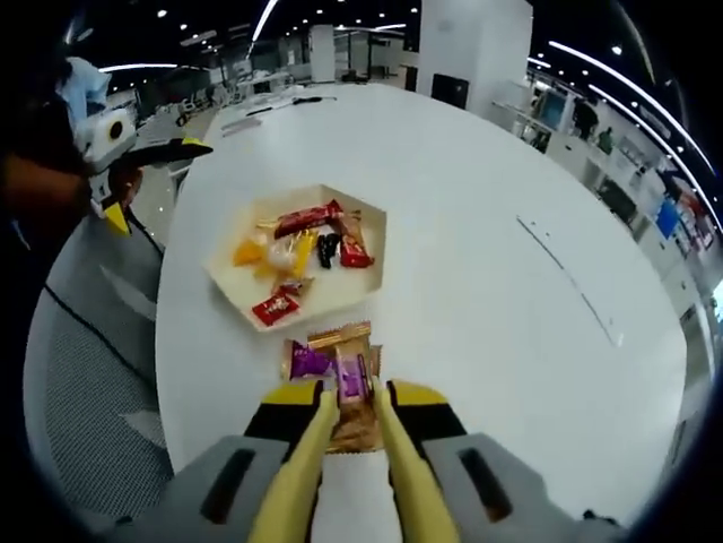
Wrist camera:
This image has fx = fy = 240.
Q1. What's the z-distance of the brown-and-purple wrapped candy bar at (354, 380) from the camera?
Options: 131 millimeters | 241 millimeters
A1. 131 millimeters

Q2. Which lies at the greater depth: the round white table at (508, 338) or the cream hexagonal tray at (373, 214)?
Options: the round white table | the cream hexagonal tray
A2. the cream hexagonal tray

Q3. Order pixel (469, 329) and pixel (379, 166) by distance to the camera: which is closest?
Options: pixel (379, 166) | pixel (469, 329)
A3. pixel (469, 329)

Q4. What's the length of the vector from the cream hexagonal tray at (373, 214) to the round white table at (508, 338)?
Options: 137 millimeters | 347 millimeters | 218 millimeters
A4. 218 millimeters

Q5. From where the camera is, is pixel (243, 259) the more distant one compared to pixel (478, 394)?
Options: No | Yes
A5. Yes

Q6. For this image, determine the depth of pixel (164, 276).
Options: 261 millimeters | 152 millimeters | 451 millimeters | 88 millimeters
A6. 261 millimeters

